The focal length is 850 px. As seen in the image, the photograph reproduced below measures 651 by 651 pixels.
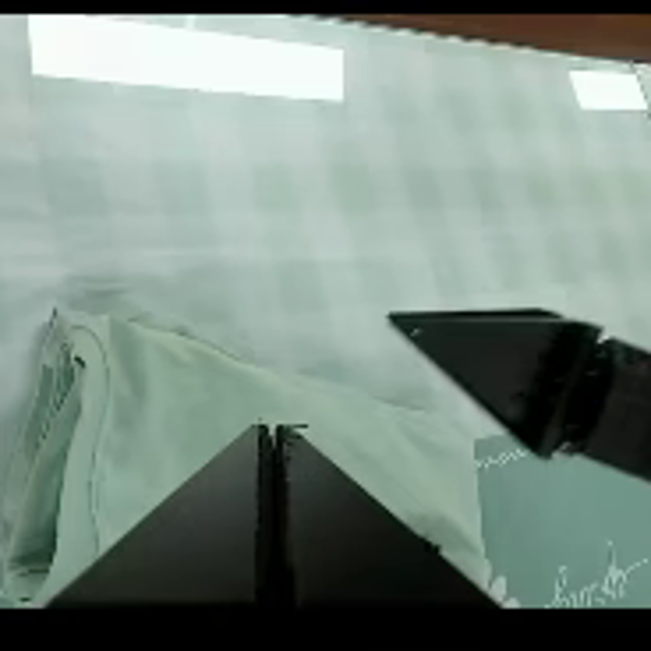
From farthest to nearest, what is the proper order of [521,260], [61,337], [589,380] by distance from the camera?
[521,260] > [61,337] > [589,380]

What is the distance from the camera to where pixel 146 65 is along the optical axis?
0.61 metres

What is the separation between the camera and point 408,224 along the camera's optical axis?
70.8 cm

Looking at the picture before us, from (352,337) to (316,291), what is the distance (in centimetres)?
4.3

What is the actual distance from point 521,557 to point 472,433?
101 millimetres

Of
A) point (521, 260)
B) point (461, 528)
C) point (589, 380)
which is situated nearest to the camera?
point (589, 380)

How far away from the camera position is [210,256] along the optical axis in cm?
58.5

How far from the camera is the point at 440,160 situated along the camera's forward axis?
758 mm

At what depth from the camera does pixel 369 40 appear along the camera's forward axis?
2.490ft

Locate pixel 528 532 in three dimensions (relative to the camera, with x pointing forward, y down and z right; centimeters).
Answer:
(67.3, 16.2, 15.9)

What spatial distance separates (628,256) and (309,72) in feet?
1.28

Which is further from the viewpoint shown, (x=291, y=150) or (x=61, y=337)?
(x=291, y=150)

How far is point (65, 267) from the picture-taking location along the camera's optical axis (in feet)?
1.71

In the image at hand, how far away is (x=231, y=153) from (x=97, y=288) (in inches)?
6.32

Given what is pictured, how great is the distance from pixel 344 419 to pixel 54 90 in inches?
11.79

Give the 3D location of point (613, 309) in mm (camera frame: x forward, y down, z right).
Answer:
(835, -15, 278)

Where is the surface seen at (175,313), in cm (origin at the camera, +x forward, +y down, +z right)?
(55.3, -0.8, -9.8)

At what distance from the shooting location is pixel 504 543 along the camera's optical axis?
654mm

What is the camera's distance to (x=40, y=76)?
1.819 ft

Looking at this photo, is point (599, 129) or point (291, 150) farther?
point (599, 129)

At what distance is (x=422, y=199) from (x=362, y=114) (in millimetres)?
88

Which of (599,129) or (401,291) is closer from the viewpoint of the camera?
(401,291)

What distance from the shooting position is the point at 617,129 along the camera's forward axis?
94.8 centimetres
